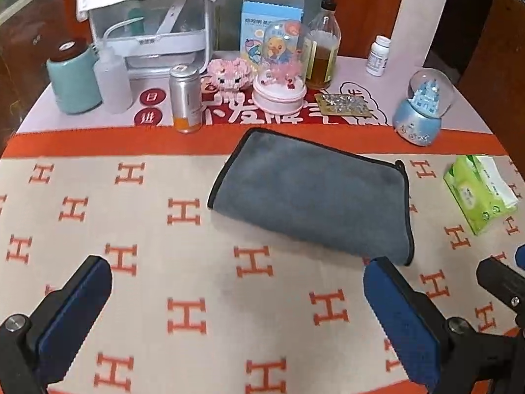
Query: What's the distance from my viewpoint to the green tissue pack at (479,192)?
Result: 38.9 cm, roughly.
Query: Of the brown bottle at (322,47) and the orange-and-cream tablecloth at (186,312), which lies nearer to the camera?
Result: The nearer one is the orange-and-cream tablecloth.
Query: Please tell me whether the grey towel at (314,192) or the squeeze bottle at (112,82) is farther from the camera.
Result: The squeeze bottle is further away.
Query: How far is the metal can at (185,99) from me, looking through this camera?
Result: It's about 48.1 cm away.
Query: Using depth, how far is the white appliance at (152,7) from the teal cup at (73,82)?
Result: Roughly 21.3 cm.
